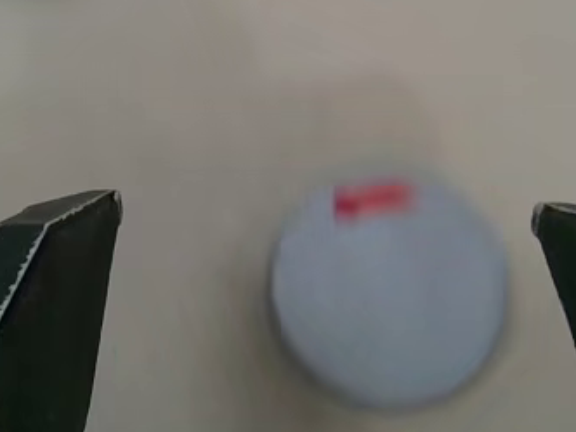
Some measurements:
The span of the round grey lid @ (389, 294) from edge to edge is five centimetres.
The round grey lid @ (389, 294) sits thirteen centimetres from the camera.
